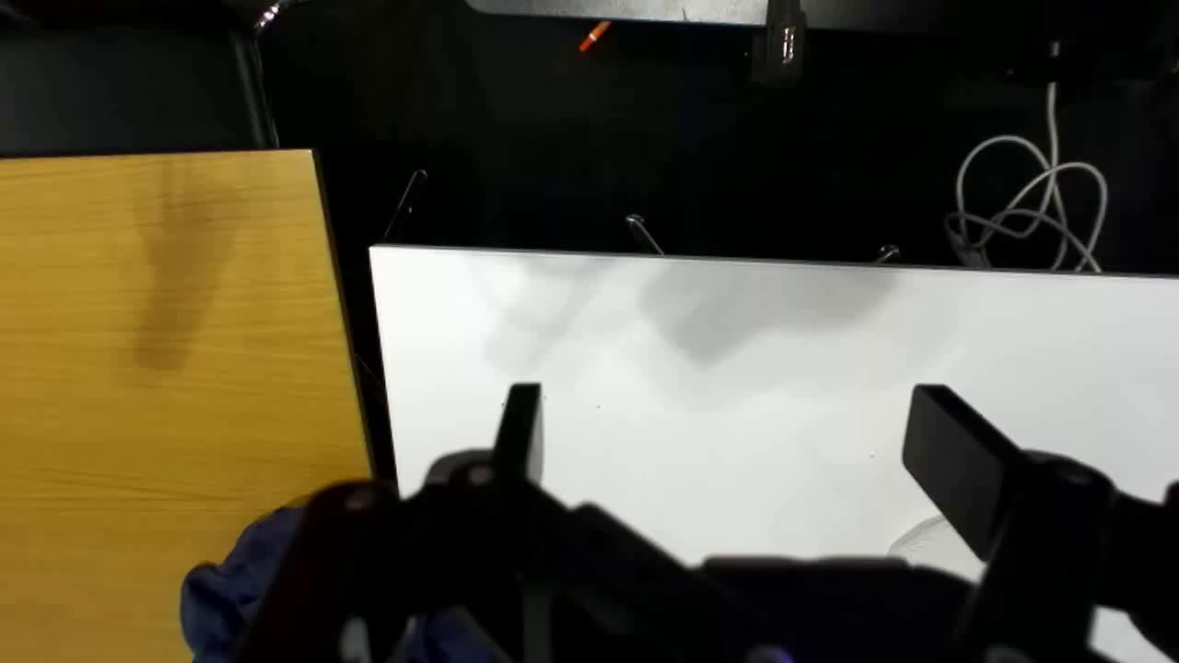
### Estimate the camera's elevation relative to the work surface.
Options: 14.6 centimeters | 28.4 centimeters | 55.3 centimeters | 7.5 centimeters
55.3 centimeters

